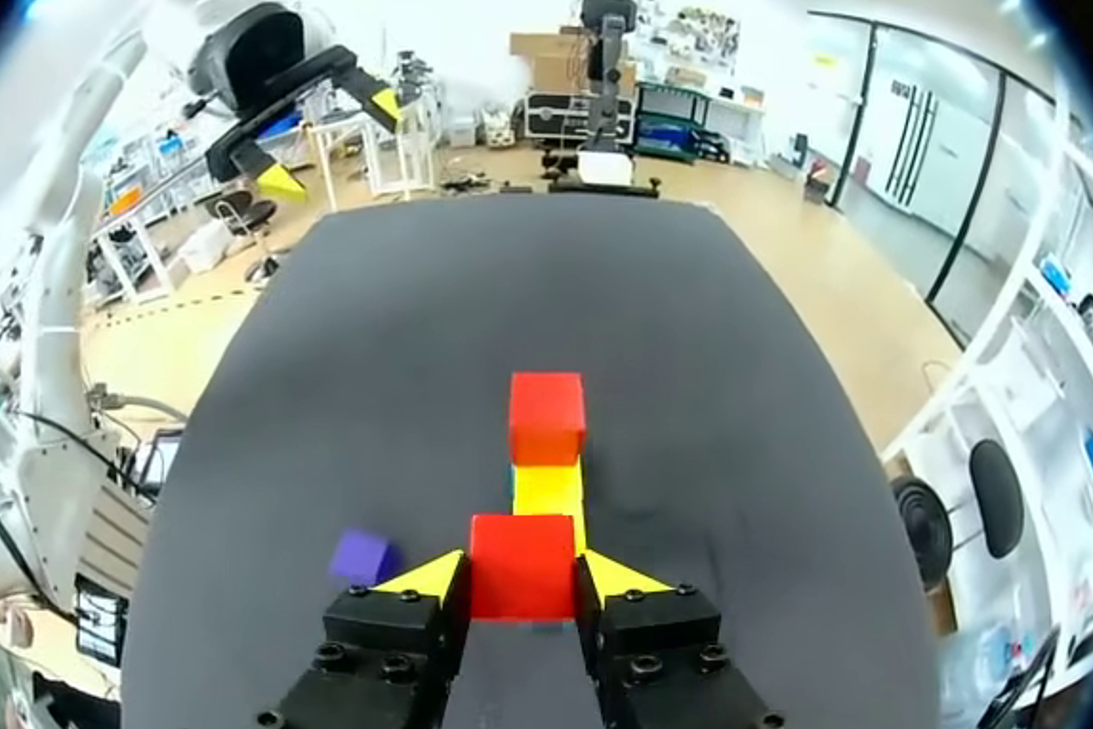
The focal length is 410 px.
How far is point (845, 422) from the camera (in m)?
0.310
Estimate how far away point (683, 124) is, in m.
3.089
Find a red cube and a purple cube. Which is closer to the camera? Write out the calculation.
Red cube: at (548, 399), depth ≈ 16.7 cm
Purple cube: at (365, 558), depth ≈ 20.7 cm
Comparison: 16.7 < 20.7
Answer: red cube
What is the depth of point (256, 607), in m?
0.203
